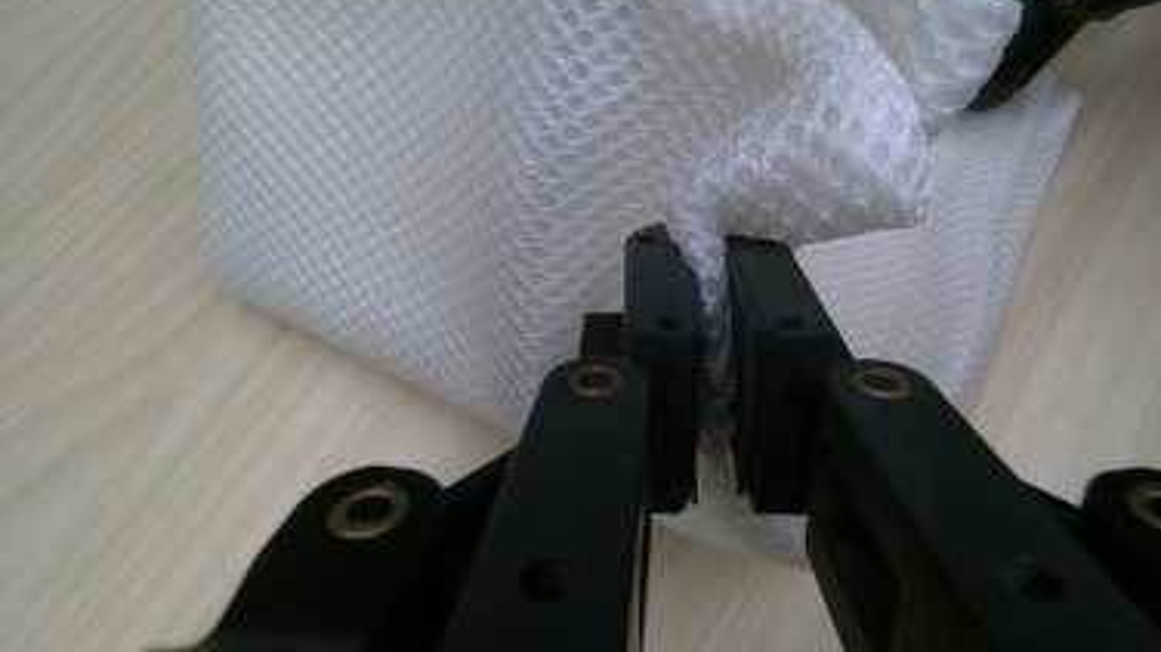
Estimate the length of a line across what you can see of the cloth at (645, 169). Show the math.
Actual span ~ 24.4 cm
Edges: (202, 169), (1048, 169)
Apparent span = 1048 - 202 = 846 px
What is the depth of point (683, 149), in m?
0.116
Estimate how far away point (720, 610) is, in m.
0.163
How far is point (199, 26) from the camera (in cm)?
15.5
